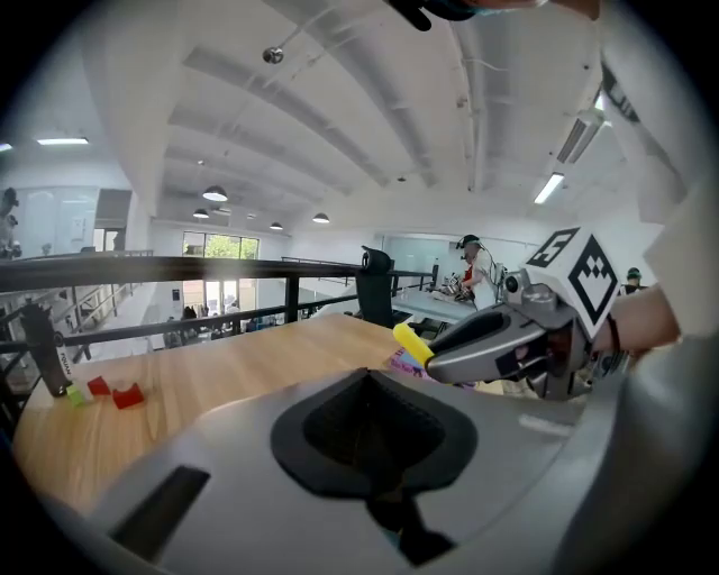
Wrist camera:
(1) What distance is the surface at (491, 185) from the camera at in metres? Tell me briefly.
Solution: 3.32 meters.
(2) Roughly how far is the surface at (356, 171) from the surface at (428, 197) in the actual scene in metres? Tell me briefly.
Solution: ~2.20 meters
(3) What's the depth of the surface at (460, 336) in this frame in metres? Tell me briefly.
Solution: That's 0.17 meters.
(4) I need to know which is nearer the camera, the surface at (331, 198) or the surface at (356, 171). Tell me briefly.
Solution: The surface at (356, 171) is closer.
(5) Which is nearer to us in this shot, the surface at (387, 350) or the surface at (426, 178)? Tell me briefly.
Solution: The surface at (387, 350) is the nearer one.
